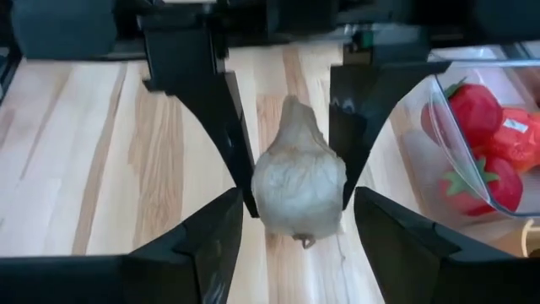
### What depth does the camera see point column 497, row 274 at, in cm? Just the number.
4.5

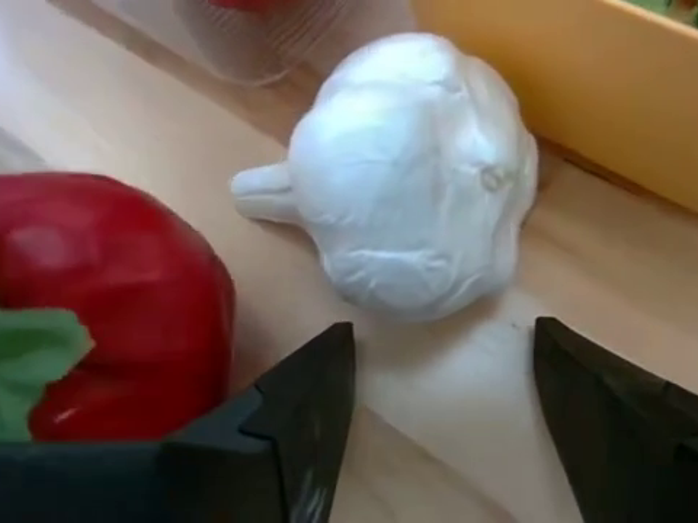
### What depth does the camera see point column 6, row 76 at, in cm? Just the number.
15.6

